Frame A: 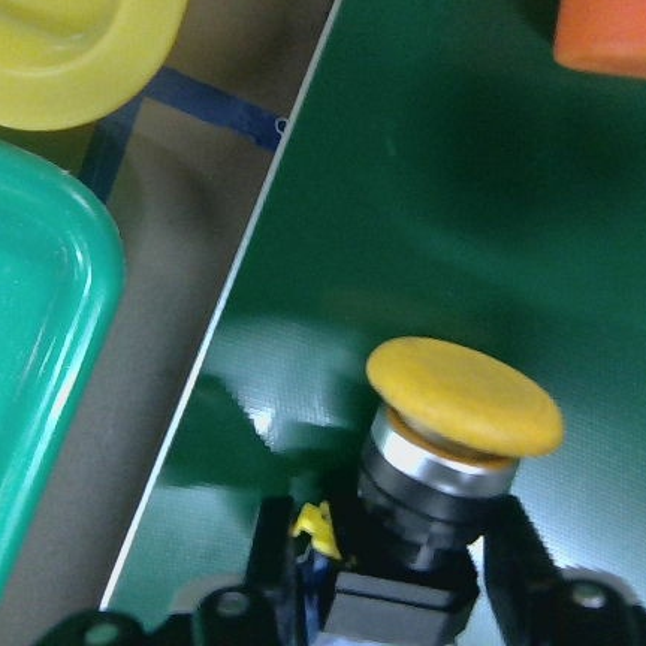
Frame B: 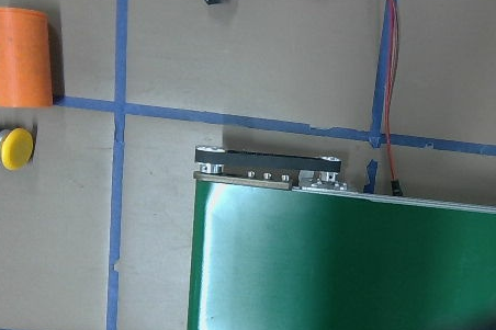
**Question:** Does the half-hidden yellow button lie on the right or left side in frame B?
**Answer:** left

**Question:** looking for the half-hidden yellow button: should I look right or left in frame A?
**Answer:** right

